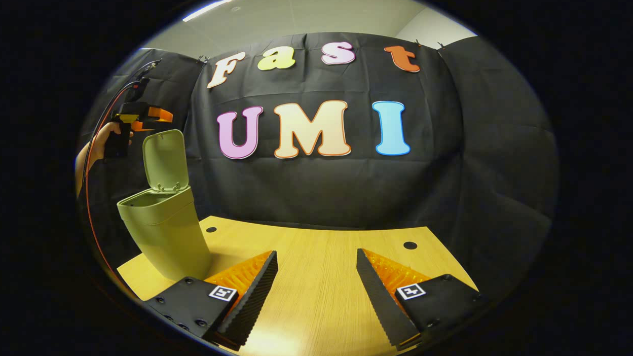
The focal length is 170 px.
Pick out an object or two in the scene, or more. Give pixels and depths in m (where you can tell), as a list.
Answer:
- bin [163,232]
- wooden table [318,278]: 0.377 m

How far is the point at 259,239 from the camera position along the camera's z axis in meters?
0.600

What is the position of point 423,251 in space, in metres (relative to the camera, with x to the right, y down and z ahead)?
(0.389, 0.286, 0.454)

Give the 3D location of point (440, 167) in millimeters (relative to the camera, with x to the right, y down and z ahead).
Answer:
(633, -81, 683)

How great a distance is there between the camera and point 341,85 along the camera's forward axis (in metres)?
0.712

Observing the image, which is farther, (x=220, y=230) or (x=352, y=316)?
(x=220, y=230)

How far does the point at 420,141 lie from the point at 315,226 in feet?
2.343

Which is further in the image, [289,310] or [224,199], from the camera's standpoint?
[224,199]

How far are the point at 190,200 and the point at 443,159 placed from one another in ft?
3.475

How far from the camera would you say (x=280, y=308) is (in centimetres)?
25.7

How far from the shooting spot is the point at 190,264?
27.5cm

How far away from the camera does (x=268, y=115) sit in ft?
2.543

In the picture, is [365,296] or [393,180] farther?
[393,180]

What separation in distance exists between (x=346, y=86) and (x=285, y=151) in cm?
48.2

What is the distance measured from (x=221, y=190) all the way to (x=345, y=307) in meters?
0.898

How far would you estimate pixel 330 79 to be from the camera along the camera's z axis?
719 millimetres

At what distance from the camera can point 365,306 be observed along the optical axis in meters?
0.257

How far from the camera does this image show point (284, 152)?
2.552 ft
